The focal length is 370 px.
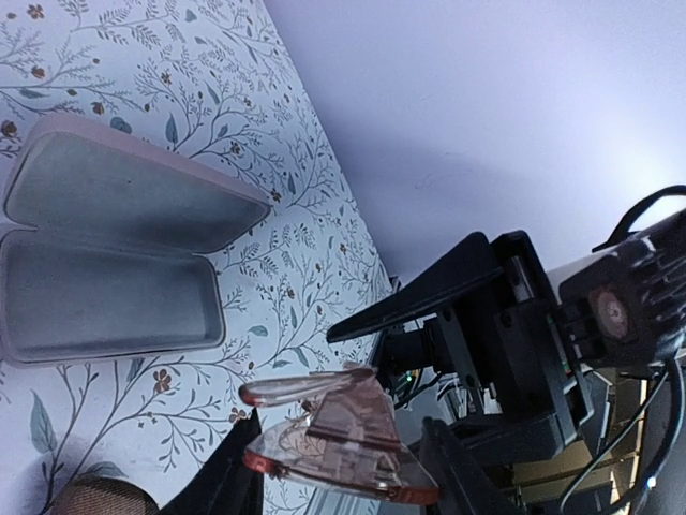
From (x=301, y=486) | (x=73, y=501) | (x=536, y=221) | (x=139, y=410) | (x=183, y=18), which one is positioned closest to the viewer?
(x=73, y=501)

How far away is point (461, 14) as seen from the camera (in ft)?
1.750

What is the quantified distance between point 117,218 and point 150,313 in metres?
0.067

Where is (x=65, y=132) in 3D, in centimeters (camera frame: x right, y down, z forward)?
(-11.0, -4.8, 11.3)

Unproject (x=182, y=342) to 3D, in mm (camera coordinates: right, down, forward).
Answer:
(-108, 62, 231)

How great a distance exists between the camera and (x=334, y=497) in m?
0.320

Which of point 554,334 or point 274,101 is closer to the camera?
point 554,334

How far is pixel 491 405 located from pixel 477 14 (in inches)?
25.03

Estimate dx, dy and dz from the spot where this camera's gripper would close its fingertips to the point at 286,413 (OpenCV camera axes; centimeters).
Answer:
(-4.8, 9.3, 21.2)

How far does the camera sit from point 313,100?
2.147ft

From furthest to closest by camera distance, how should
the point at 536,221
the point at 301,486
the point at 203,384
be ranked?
the point at 536,221
the point at 301,486
the point at 203,384

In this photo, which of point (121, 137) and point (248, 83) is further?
point (248, 83)

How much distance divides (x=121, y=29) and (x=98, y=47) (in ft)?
0.139

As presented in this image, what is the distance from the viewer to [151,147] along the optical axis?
0.511ft

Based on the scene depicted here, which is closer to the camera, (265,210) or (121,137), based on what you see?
(121,137)

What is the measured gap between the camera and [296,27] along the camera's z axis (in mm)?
615

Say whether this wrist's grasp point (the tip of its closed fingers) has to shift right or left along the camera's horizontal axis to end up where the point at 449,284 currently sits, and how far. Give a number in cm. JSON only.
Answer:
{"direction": "right", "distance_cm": 4.6}

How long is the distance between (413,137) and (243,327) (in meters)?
0.485

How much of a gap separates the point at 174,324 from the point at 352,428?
189 mm

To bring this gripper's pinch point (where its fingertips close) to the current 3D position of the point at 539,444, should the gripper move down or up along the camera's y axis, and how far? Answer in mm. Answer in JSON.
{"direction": "down", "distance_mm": 29}

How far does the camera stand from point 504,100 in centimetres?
56.8

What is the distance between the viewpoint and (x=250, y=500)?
0.077 metres

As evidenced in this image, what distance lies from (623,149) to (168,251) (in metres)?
0.732

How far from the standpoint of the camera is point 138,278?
213 millimetres

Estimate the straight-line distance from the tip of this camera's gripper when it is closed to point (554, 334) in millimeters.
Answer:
109

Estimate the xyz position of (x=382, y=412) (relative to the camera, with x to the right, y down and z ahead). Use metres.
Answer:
(0.011, 0.043, 0.092)

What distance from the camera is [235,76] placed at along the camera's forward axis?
1.331 ft
